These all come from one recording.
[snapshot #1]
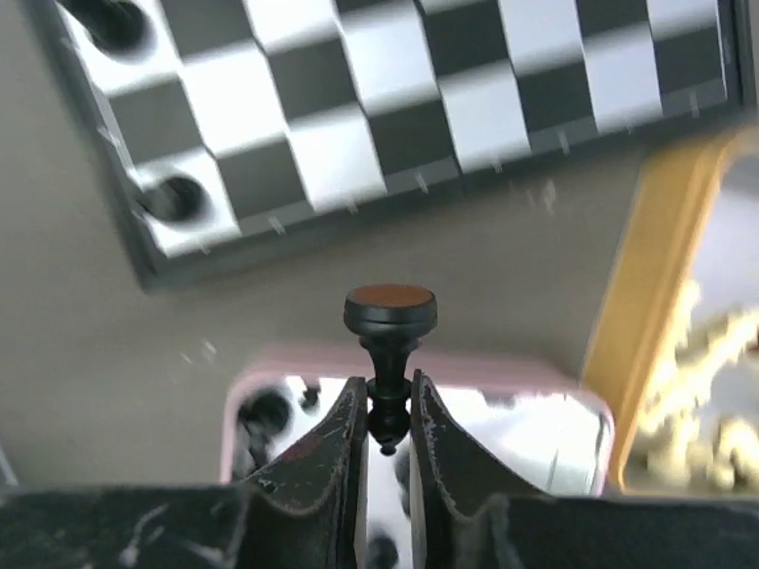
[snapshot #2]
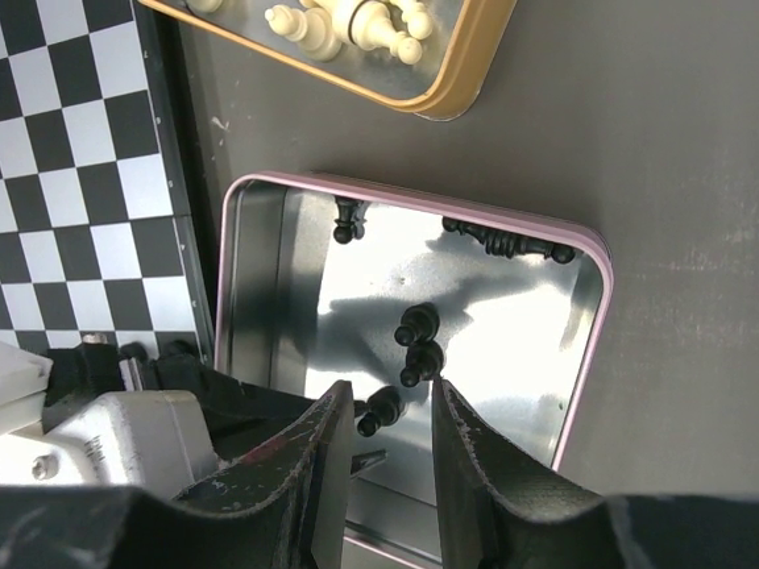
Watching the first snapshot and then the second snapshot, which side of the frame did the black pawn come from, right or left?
left

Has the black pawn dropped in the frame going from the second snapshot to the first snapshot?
no

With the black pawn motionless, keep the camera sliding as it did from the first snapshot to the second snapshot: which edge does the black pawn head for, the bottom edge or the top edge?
the bottom edge

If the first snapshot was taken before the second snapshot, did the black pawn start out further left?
yes

